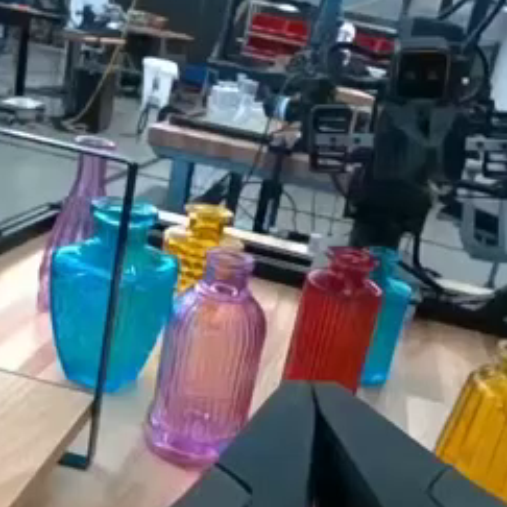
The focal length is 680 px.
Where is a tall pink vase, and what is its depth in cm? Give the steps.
Pixel: (218, 320)
Edges: (188, 466), (231, 251)
Span in pixels = √((231 − 188)² + (466 − 251)²) = 219 px
Physical span ≈ 13.1 cm
Depth = focal length × physical span ÷ span in pixels = 680 × 13.1 ÷ 219 = 40.7 cm
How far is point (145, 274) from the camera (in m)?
0.449
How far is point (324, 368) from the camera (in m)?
0.434
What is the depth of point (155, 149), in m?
1.834
